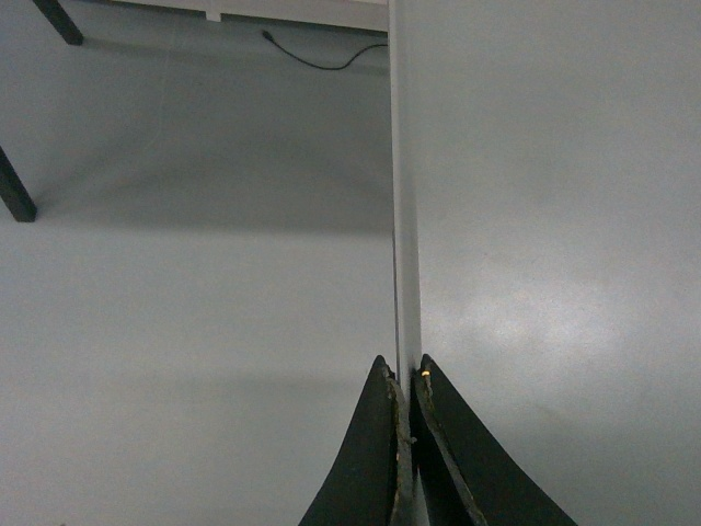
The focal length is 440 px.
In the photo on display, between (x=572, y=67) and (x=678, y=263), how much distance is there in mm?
70

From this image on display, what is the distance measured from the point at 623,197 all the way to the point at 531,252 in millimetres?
38

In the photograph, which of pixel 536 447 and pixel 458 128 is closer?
pixel 536 447

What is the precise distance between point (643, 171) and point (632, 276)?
0.04m

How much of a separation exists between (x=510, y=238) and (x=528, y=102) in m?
0.05

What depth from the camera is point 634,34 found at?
0.15m

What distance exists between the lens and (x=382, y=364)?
3.50 inches

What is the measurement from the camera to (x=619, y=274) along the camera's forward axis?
122mm

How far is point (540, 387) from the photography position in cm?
11.0

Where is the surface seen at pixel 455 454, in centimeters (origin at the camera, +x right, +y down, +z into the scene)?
(1.5, 2.9, 7.0)

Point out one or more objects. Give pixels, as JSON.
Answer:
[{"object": "floor cable", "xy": [331, 68]}]

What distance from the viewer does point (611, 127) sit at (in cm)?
13.9

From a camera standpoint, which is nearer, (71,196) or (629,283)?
(629,283)

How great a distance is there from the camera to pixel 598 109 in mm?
140

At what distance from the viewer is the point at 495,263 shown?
11.6 centimetres

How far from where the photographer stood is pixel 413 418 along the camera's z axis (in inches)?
3.36

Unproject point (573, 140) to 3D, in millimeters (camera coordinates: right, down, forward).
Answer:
(66, -41, 135)

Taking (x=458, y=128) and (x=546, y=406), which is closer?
(x=546, y=406)
